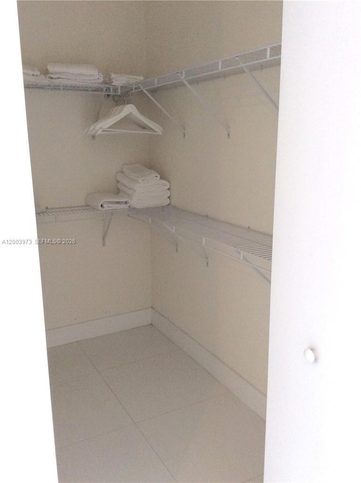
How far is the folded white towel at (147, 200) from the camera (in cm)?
316.8
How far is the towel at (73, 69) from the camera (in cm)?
278.5
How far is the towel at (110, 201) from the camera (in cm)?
307.8
